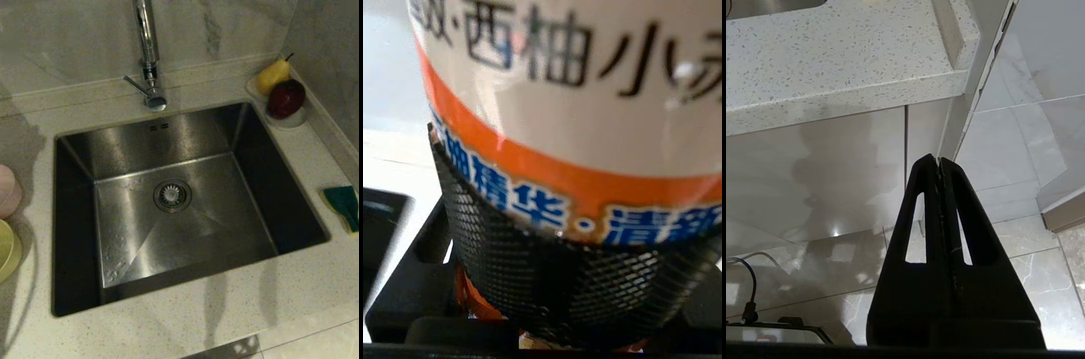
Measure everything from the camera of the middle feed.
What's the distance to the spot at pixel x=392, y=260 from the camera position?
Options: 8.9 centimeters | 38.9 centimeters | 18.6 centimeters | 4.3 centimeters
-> 38.9 centimeters
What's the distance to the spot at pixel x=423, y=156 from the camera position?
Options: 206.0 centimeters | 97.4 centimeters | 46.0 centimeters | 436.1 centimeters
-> 46.0 centimeters
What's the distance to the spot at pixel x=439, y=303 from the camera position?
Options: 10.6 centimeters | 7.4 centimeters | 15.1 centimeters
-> 7.4 centimeters
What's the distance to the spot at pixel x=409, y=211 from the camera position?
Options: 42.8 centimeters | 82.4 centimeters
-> 42.8 centimeters
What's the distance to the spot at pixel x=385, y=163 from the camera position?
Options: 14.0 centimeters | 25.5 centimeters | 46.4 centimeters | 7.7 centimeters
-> 46.4 centimeters
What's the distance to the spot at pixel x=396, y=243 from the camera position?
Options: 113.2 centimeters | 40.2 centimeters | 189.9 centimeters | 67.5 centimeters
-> 40.2 centimeters
